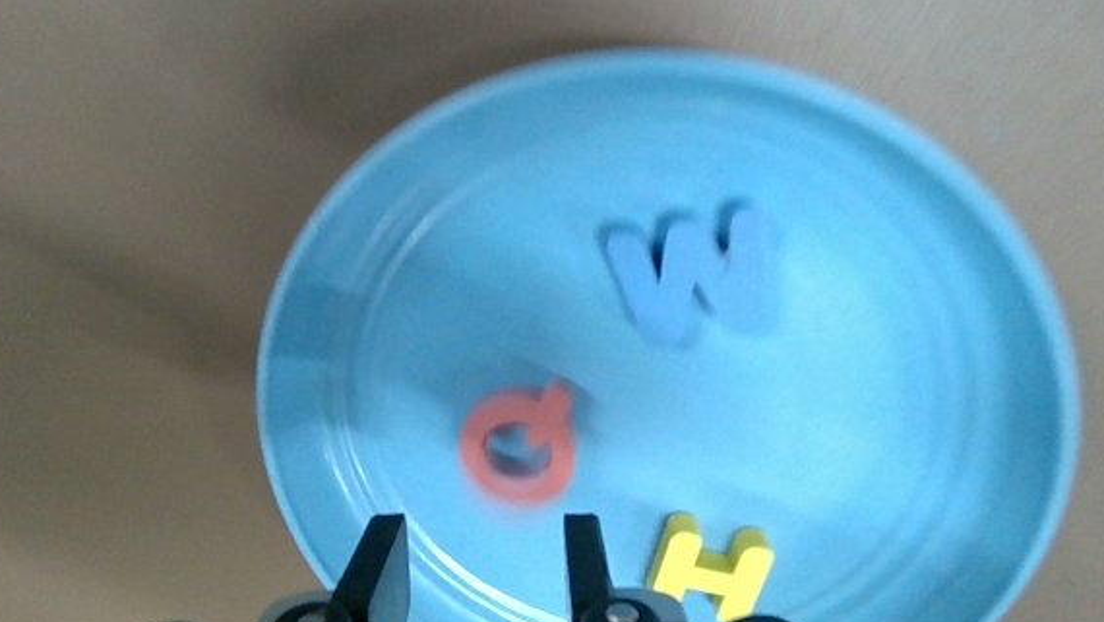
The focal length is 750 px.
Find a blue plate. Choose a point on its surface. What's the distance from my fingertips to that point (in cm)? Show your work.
Where the fingertips would meet: pixel (484, 551), depth ≈ 16.4 cm
Blue plate: pixel (992, 297), depth ≈ 16.4 cm
Ahead = object depth - fingertip depth = 16.4 - 16.4 = 0.0 cm
Right of the fingertips ≈ 11.2 cm
Down from the fingertips ≈ -5.6 cm
Straight-line distance = √(ahead² + right² + down²) = √(0.0² + 11.2² + (-5.6)²) = 12.5 cm
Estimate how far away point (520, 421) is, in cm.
20.1
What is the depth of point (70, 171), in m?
0.203
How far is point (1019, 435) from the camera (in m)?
0.173
